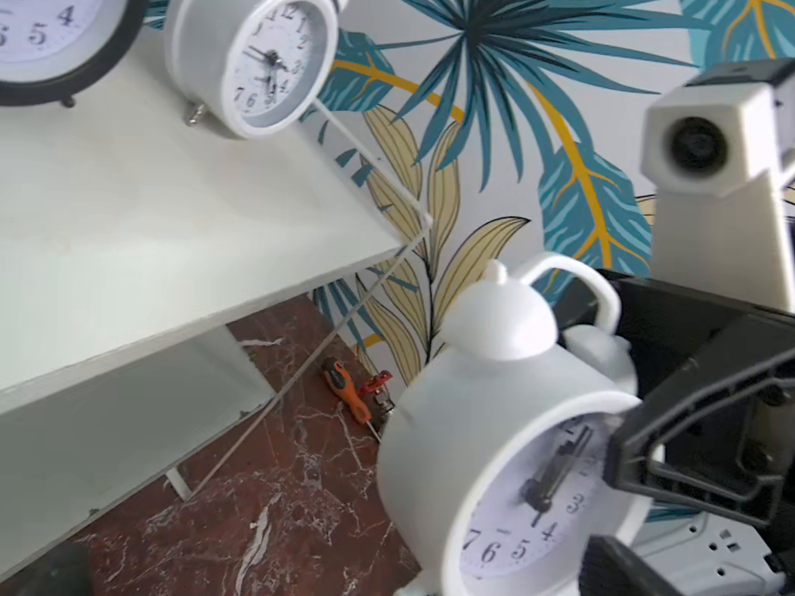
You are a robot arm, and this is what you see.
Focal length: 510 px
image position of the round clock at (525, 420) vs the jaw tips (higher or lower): Higher.
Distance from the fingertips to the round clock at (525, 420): 7.0 cm.
